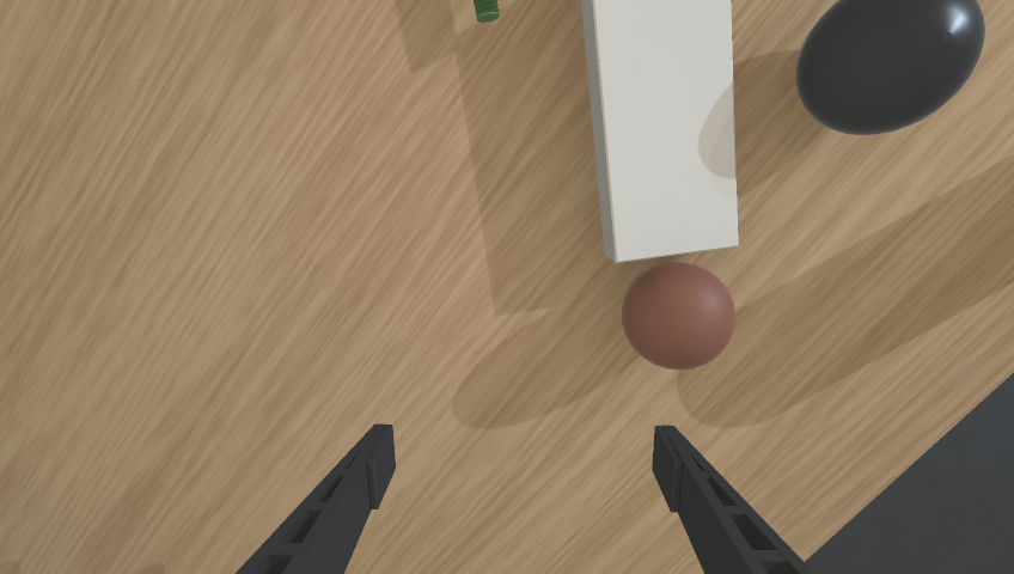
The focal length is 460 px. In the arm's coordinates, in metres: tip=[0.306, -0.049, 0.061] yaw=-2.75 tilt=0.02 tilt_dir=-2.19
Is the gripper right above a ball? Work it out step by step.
Ball: at (678, 316)
Where the gripper would land: (518, 329)
Error right in the picture ≈ 0.076 m
Error up in the picture ≈ 0.024 m
Picture right, in the arm's axes = (cos(yaw), sin(yaw)) = (cos(-2.75), sin(-2.75)) = (-0.924, -0.382)
Picture up, in the arm's axes = (-sin(yaw), cos(yaw)) = (0.382, -0.924)
Move = error right × picture right + error up × picture up = 0.076 × (-0.924, -0.382) + 0.024 × (0.382, -0.924) = (-0.061, -0.051) m
Goal = tip + move = (0.306, -0.049) + (-0.061, -0.051) = (0.245, -0.100) m
Length of the move = √((-0.061)² + (-0.051)²) = 0.080 m
Lined up (within 0.02 m)? 0.080 ≥ 0.02, so no
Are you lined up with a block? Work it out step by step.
Block: at (663, 124)
Where the gripper would land: (518, 329)
Error right in the picture ≈ 0.070 m
Error up in the picture ≈ 0.113 m
Picture right, in the arm's axes = (cos(yaw), sin(yaw)) = (cos(-2.75), sin(-2.75)) = (-0.924, -0.382)
Picture up, in the arm's axes = (-sin(yaw), cos(yaw)) = (0.382, -0.924)
Move = error right × picture right + error up × picture up = 0.070 × (-0.924, -0.382) + 0.113 × (0.382, -0.924) = (-0.022, -0.131) m
Goal = tip + move = (0.306, -0.049) + (-0.022, -0.131) = (0.284, -0.180) m
Length of the move = √((-0.022)² + (-0.131)²) = 0.133 m
Lined up (within 0.02 m)? 0.133 ≥ 0.02, so no
